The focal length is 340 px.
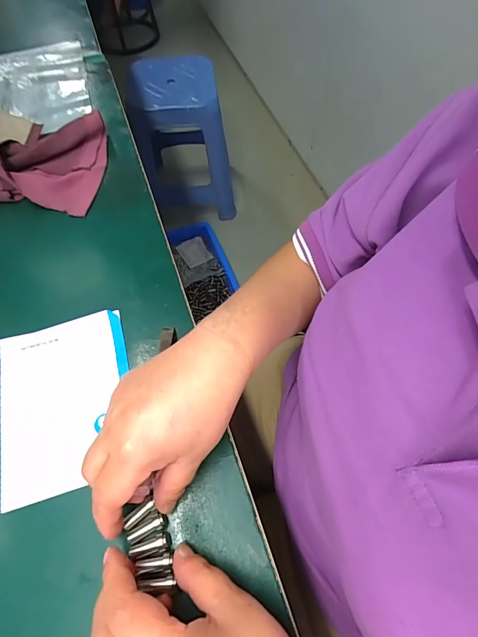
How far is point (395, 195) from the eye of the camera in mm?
219

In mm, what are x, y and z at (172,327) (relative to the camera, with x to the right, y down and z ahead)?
(-60, 8, 311)

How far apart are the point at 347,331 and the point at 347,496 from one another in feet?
0.335

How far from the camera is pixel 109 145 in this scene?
17.10 inches

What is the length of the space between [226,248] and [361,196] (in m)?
1.366

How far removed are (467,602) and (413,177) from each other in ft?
0.721

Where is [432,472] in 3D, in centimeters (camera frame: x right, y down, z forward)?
(9.9, 7.9, 17.6)

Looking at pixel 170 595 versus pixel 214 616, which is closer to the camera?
pixel 214 616

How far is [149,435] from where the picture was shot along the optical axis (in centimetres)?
19.3

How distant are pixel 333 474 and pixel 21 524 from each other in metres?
0.221

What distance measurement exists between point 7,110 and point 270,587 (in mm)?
572

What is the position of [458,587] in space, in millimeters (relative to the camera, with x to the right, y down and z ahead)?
(101, 124, 159)

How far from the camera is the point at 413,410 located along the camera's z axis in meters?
0.195

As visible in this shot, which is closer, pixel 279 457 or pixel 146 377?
pixel 146 377

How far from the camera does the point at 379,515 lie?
19.1cm

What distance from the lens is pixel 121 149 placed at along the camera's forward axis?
1.422 feet

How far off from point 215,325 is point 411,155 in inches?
6.58

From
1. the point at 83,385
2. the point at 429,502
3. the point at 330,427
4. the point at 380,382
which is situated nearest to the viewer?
the point at 429,502

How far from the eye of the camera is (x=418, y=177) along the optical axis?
0.675ft

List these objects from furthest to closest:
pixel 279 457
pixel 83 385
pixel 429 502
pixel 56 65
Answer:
pixel 56 65 > pixel 279 457 > pixel 83 385 > pixel 429 502

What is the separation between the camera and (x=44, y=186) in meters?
0.381

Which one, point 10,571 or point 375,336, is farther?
point 10,571

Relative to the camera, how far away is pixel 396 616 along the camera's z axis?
0.580 ft
